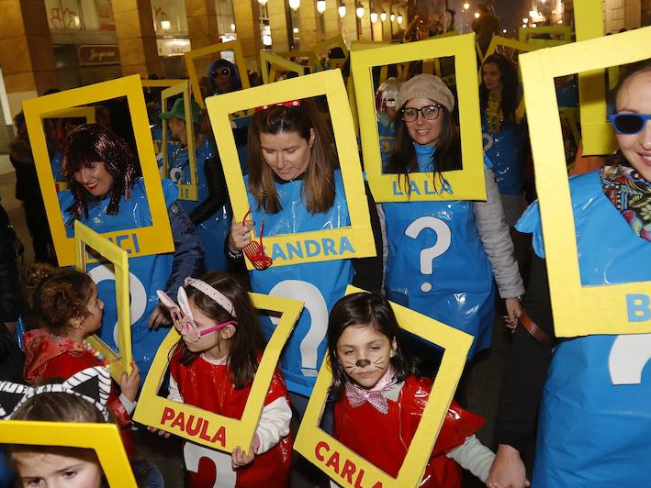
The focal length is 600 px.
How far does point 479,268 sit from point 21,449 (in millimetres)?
2247

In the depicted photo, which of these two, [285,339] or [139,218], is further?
[139,218]

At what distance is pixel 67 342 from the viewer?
2416 mm

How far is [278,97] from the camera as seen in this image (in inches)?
92.6

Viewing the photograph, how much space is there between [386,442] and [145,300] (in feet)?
5.43

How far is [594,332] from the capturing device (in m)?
1.51

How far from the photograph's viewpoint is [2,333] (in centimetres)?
248

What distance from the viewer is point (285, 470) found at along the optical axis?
8.05 ft

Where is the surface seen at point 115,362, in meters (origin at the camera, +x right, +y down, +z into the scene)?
(-0.87, 0.49, 2.38)

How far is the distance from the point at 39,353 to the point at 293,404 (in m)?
1.19

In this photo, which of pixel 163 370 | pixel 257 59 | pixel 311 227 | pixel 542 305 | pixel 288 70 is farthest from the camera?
pixel 257 59

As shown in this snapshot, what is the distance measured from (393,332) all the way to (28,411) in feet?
3.78

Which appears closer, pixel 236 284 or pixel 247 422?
pixel 247 422

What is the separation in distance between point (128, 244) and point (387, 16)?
49.0 metres

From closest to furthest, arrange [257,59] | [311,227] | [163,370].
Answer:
[163,370]
[311,227]
[257,59]

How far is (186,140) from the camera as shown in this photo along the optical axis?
16.7ft

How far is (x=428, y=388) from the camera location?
6.87ft

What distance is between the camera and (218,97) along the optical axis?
2487 millimetres

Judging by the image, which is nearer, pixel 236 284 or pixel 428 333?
pixel 428 333

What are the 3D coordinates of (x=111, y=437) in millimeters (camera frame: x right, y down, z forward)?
(-424, 382, 1139)

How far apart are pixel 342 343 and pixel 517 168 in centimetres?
392

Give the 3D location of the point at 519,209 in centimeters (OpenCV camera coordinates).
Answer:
(167, -29, 530)

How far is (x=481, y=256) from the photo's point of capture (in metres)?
3.07
